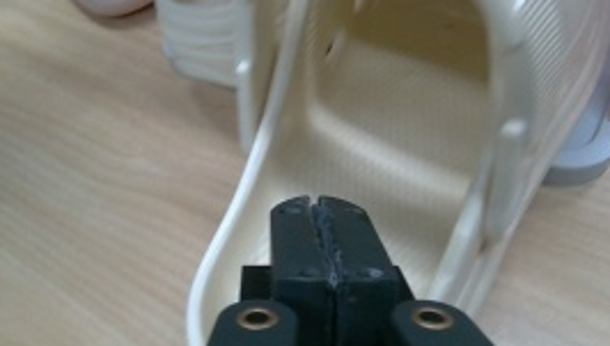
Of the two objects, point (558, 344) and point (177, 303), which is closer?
point (558, 344)

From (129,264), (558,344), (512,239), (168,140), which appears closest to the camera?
(558,344)

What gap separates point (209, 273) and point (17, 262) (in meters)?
0.11

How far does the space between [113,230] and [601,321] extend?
208mm

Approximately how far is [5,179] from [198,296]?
0.15 meters

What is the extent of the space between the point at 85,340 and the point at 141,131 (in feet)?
0.39

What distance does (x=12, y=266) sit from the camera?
234 mm

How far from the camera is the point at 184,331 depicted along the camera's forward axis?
0.20m

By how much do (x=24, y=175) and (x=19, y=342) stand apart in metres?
0.10

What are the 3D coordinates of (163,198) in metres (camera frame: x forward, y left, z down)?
(0.243, 0.070, 0.013)

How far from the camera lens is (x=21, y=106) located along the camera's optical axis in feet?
1.00

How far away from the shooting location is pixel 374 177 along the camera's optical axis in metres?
0.23

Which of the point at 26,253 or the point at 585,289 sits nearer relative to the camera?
the point at 585,289

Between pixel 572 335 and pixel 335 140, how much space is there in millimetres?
123

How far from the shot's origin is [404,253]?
204 mm

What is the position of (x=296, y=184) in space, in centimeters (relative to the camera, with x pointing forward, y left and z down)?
(23.1, 0.4, 0.6)

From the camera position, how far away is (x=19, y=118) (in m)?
0.30

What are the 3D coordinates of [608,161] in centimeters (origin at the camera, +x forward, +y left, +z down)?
(20.7, -12.1, -0.4)

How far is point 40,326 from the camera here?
0.696ft

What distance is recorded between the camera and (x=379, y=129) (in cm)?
23.5

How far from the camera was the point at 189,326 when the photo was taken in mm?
193

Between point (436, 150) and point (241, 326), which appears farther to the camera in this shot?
point (436, 150)

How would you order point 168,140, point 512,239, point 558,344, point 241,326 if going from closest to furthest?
1. point 241,326
2. point 558,344
3. point 512,239
4. point 168,140
